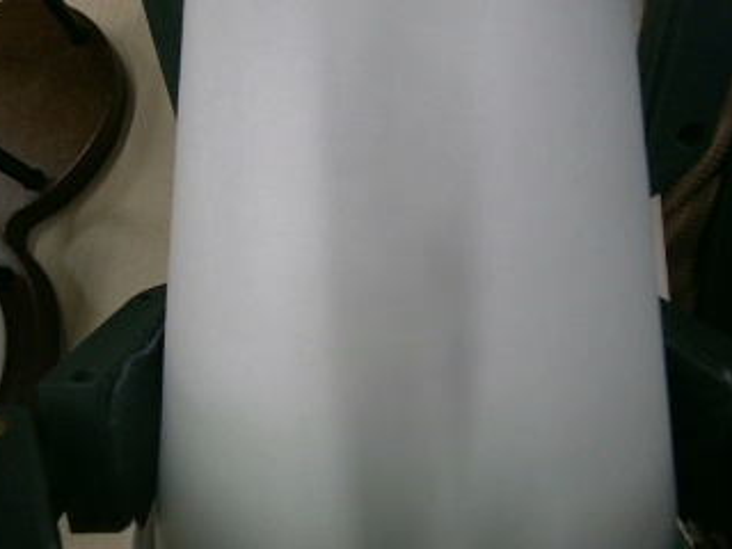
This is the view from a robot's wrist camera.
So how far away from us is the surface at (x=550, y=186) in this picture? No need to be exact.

2 inches

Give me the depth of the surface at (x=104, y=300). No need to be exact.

7 inches

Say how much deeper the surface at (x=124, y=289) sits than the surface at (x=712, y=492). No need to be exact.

4 inches

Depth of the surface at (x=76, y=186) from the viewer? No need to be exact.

7 inches

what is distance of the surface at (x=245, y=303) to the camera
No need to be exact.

2 inches

